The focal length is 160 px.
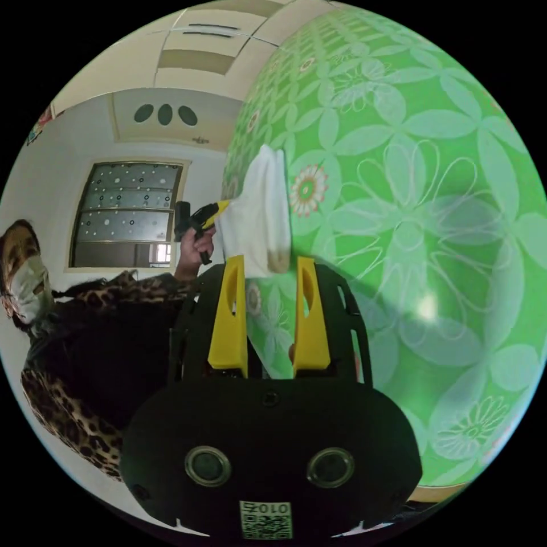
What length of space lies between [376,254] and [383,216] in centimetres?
2.7

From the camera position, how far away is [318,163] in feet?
0.44

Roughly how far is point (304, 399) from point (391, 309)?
0.272 feet

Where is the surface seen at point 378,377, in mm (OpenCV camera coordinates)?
(78, 72, 90)

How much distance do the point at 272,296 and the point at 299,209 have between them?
4.59 inches

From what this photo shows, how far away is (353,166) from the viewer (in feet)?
0.34

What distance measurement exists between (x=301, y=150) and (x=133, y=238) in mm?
1878

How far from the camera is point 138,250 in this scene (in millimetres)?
1292

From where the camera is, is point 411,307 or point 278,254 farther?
point 278,254

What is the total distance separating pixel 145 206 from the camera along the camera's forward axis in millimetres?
1287

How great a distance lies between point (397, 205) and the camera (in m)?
0.08

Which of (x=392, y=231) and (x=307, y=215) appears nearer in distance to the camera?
(x=392, y=231)

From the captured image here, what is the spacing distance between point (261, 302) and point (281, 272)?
3.09 inches

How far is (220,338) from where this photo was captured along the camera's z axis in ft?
0.22

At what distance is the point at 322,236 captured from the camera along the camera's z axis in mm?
138

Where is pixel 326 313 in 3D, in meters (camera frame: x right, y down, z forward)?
(0.027, 0.018, 0.079)

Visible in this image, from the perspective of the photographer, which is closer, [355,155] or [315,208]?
[355,155]

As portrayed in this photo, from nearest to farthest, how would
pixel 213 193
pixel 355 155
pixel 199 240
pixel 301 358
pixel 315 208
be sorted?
pixel 301 358
pixel 355 155
pixel 315 208
pixel 199 240
pixel 213 193

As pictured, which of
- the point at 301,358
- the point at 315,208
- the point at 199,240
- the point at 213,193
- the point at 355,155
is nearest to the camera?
the point at 301,358

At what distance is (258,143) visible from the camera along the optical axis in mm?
254

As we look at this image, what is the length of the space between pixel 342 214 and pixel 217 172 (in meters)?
2.04

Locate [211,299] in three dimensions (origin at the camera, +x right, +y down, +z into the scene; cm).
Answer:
(-3.4, 1.1, 8.4)

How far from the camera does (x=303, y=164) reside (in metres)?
0.15
